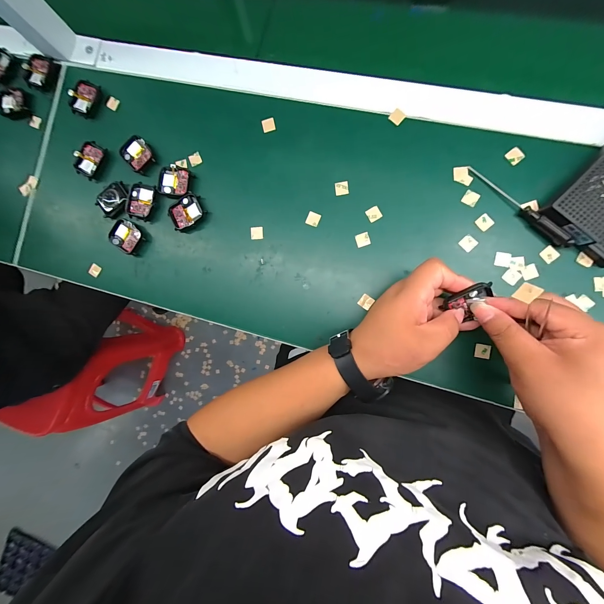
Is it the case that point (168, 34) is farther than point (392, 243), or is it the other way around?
point (168, 34)

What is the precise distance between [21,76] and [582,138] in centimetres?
73.2

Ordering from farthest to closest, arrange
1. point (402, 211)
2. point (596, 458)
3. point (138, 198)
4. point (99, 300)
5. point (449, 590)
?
point (99, 300) > point (138, 198) > point (402, 211) > point (596, 458) > point (449, 590)

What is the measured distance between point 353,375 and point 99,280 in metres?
0.359

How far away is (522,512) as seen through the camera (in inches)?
8.34

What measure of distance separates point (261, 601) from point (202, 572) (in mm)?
33

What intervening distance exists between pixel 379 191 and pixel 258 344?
0.858 metres

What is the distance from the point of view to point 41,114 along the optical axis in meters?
0.386

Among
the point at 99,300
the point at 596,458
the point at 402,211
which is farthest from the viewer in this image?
the point at 99,300

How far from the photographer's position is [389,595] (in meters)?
0.134

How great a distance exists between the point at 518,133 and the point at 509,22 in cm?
15.9

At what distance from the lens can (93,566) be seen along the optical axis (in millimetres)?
153

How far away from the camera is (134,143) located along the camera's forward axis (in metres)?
0.351

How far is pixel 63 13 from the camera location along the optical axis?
0.496m

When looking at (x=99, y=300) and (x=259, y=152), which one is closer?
(x=259, y=152)

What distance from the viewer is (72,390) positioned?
69.7cm

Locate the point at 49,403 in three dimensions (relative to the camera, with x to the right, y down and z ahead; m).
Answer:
(-0.621, 0.249, 0.649)

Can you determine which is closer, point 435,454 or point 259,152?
point 435,454

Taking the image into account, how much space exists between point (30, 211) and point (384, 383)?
535mm

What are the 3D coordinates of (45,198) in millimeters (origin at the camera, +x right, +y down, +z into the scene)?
(-370, -149, 381)

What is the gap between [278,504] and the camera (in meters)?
0.171

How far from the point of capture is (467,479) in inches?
8.84

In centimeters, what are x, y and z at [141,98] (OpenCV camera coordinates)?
(-22.2, -28.0, 36.4)
